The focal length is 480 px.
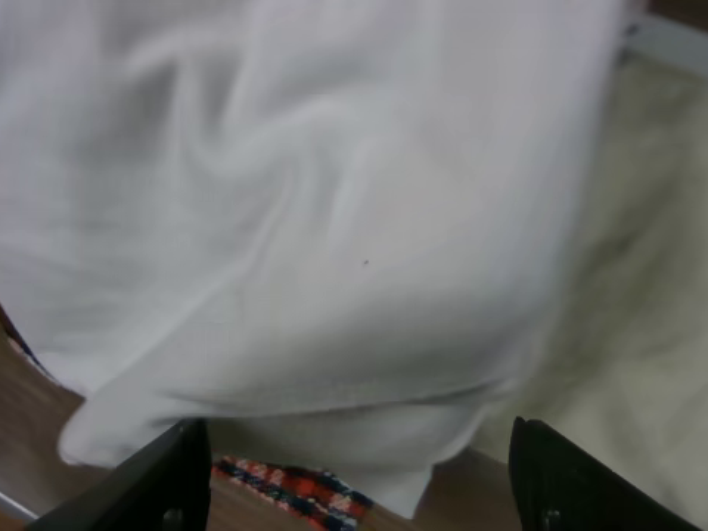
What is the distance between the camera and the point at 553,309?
0.173m

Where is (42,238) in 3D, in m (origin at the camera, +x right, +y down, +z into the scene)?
(-0.088, -0.008, 0.138)

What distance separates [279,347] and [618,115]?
14.3 centimetres

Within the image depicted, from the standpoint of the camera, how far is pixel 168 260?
13.5cm

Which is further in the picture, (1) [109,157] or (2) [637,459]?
(2) [637,459]

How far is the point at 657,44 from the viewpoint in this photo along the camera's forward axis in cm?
20.1

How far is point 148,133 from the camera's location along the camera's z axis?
0.138m

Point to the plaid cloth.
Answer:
(273, 484)

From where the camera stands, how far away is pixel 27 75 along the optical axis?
5.28 inches

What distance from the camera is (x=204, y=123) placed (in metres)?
0.138

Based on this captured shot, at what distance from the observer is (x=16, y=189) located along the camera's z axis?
13.7cm

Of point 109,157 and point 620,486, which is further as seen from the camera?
point 109,157

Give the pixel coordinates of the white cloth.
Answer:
(289, 221)

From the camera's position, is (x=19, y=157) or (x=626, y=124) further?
(x=626, y=124)

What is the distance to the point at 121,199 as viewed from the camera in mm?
137

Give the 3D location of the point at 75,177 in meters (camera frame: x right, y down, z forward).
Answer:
(-0.078, -0.025, 0.136)

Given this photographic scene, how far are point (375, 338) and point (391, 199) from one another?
0.036m

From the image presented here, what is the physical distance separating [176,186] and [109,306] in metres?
0.039

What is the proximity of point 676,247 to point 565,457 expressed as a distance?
0.121 m
